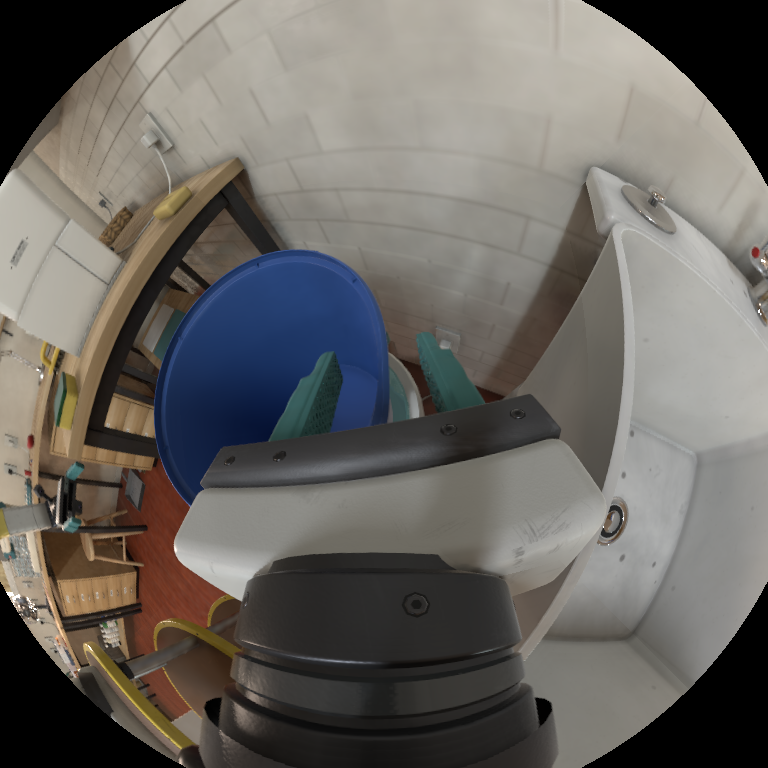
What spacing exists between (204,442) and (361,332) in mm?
246

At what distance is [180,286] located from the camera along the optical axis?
140.6cm

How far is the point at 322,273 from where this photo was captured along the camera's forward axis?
0.819ft

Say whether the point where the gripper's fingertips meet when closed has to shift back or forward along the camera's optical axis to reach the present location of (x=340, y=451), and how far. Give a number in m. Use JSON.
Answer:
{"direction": "back", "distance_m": 0.115}

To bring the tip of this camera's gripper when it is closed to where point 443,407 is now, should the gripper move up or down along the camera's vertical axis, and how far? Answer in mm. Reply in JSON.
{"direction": "down", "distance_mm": 28}

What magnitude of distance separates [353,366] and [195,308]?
0.288 m

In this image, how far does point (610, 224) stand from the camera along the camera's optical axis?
123 mm

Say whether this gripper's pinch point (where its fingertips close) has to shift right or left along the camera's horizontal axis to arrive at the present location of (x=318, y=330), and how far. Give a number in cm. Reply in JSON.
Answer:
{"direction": "left", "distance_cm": 9.4}

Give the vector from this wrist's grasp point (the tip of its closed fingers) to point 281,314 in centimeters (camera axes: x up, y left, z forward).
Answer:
(7.8, 13.9, 15.1)

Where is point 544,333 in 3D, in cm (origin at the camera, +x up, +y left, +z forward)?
(10.7, -34.0, 47.2)

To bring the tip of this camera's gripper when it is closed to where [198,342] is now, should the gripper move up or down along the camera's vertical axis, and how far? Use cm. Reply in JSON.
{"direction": "up", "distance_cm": 3.5}

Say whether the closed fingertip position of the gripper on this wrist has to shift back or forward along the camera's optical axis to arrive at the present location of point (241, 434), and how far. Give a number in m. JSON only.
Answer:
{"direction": "forward", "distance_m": 0.161}

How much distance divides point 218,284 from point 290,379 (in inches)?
9.06

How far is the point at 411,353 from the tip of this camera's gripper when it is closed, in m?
0.765

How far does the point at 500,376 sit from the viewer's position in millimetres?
777

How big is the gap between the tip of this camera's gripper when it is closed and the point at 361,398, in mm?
272

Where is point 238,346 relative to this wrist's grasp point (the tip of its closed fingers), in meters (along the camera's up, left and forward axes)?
(0.035, 0.206, 0.149)

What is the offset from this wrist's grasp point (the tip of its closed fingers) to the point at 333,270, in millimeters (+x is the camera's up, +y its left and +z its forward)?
(90, 45, 47)

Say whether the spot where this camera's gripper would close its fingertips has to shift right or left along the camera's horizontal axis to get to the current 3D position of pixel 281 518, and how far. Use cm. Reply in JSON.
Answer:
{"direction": "left", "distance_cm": 1.9}

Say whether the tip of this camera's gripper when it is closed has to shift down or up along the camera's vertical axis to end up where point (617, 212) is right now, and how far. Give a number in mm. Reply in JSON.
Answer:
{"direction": "up", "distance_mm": 119}
